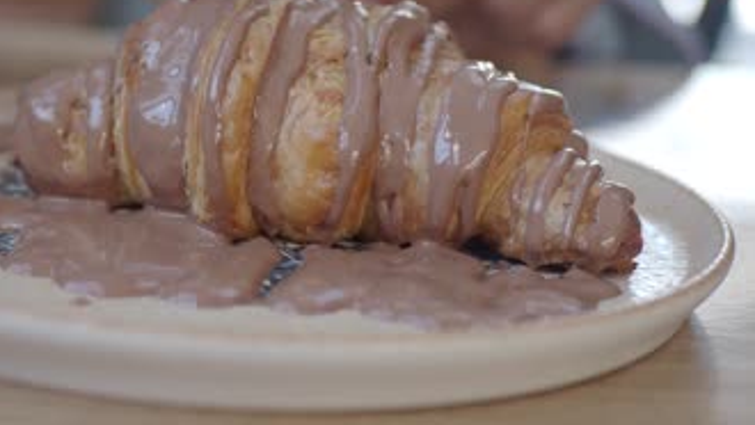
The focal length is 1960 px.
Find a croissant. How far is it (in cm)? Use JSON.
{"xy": [326, 131], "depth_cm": 54.1}
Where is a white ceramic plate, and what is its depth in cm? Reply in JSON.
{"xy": [186, 339], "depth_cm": 45.0}
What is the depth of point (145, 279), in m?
0.507
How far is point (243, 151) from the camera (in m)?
0.547
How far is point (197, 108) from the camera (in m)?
0.547
